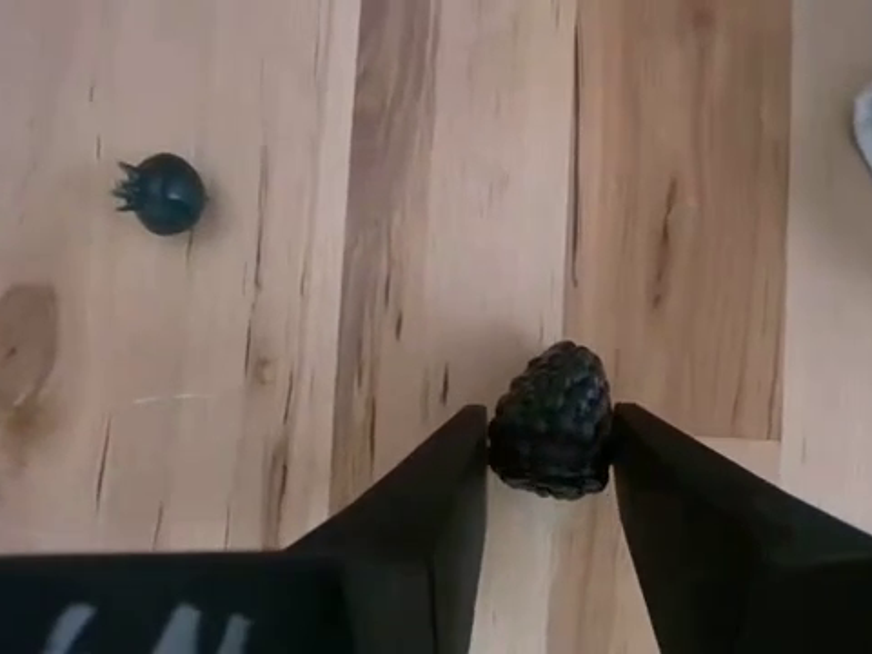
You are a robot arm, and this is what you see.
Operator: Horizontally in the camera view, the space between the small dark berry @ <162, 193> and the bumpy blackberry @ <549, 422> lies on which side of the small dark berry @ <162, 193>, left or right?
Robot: Right.
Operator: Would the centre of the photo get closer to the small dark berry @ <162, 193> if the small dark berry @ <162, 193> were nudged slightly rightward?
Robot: Yes.
